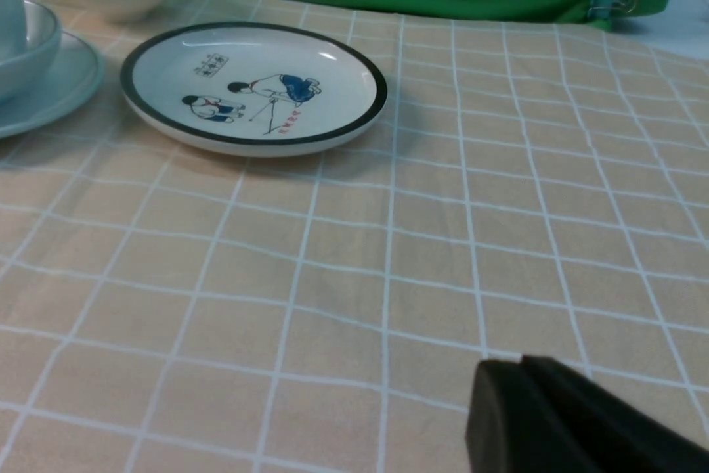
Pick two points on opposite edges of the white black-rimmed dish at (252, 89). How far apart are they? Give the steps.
True size ≈ 18.8 cm
Opposite edges: (121, 79), (385, 101)
Apparent size = √((385 - 121)² + (101 - 79)²) = 265 px
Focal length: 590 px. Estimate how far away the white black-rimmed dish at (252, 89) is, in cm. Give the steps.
Distance = focal length · true size / apparent size = 590 · 18.8 / 265 = 41.9 cm
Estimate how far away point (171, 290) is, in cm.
30.5
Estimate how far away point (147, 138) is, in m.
0.405
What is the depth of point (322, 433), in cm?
25.3
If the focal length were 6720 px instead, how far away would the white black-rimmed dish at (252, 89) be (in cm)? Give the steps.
Distance = focal length · true size / apparent size = 6720 · 18.8 / 265 = 476.7 cm
